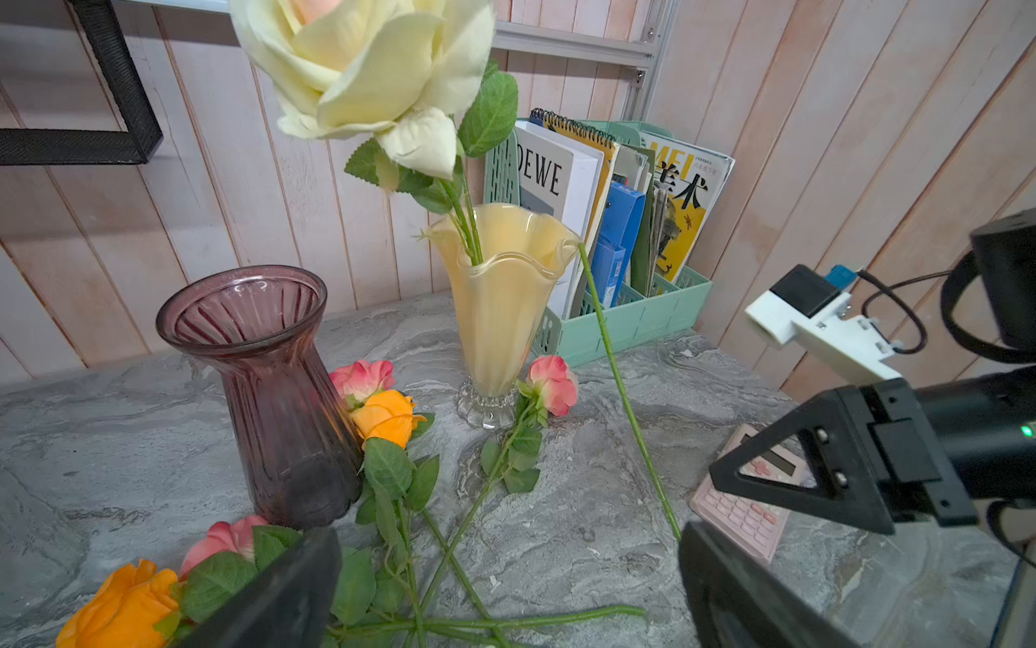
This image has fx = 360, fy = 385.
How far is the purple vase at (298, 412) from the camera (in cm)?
29.2
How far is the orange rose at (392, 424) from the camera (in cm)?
34.2
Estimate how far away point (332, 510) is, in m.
0.332
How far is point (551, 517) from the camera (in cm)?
37.3
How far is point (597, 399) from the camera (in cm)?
50.3
